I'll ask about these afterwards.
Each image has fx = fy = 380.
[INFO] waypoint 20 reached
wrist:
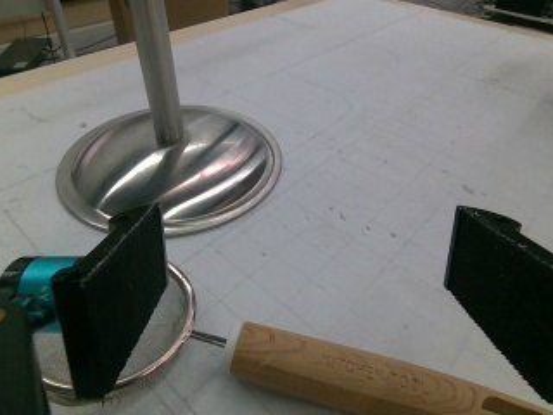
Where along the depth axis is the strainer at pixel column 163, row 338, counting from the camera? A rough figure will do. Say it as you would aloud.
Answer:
Sixteen centimetres.
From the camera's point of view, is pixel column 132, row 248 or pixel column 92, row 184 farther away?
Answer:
Pixel column 92, row 184.
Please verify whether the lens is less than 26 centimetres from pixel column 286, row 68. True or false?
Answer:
False.
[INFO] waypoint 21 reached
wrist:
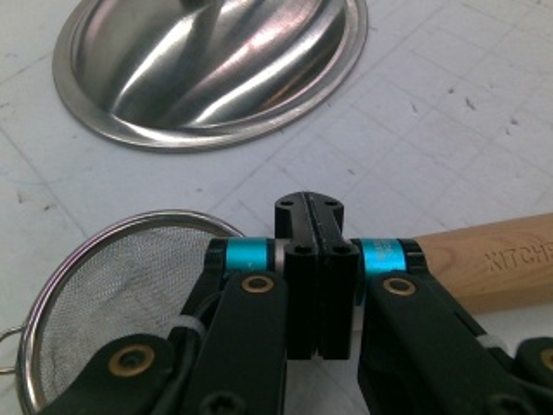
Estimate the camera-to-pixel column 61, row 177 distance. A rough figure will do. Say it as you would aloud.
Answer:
Fourteen centimetres.
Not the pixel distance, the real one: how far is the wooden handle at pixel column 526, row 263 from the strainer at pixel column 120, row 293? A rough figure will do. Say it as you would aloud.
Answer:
Eleven centimetres.
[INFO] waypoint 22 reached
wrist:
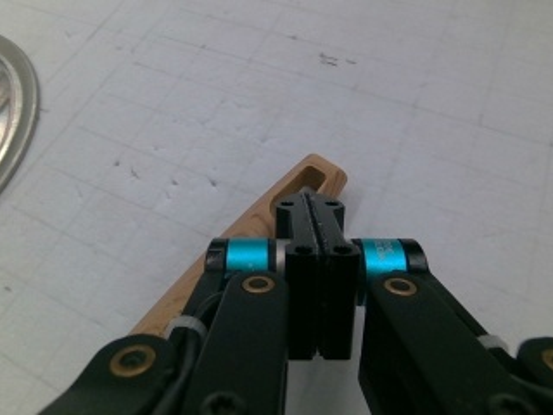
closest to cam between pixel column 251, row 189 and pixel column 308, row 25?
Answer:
Pixel column 251, row 189.
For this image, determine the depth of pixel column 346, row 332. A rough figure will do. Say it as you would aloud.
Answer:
Eight centimetres.
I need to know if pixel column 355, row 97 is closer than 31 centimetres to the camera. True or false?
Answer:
True.
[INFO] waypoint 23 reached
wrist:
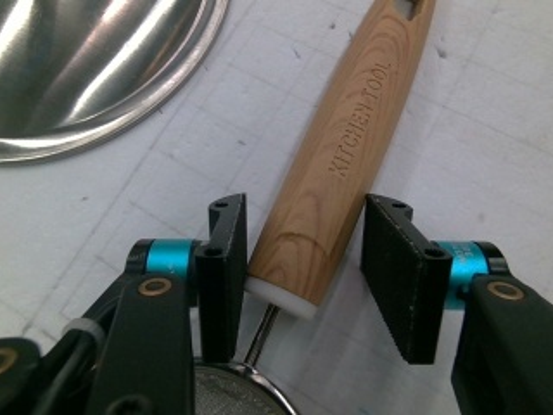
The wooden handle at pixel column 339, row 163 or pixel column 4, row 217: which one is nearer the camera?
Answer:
The wooden handle at pixel column 339, row 163.
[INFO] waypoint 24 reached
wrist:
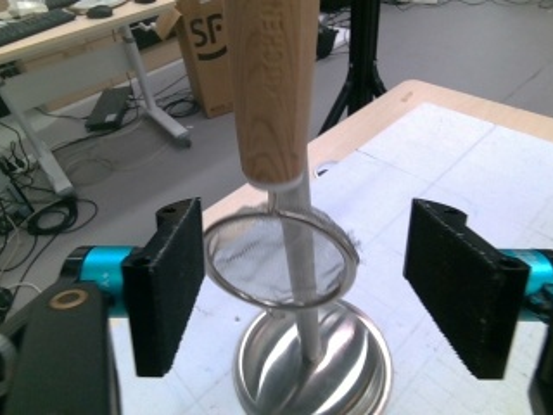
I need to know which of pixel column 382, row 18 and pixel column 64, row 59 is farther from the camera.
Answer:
Pixel column 382, row 18.
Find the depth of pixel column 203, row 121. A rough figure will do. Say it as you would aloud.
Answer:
One hundred ninety-five centimetres.
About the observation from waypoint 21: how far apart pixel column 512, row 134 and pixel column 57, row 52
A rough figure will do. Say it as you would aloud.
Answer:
Twenty centimetres.
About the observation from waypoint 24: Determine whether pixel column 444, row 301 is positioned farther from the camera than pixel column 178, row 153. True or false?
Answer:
False.
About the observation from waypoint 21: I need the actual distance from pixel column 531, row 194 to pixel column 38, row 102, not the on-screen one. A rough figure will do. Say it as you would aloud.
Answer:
Twenty centimetres.
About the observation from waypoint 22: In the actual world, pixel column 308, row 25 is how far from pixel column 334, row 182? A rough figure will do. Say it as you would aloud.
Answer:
Nine centimetres.
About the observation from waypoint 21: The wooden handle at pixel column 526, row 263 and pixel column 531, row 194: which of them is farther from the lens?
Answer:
Pixel column 531, row 194.
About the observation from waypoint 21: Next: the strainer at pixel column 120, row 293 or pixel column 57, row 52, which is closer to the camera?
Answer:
The strainer at pixel column 120, row 293.
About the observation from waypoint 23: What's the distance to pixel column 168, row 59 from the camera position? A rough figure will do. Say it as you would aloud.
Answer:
Thirteen centimetres.
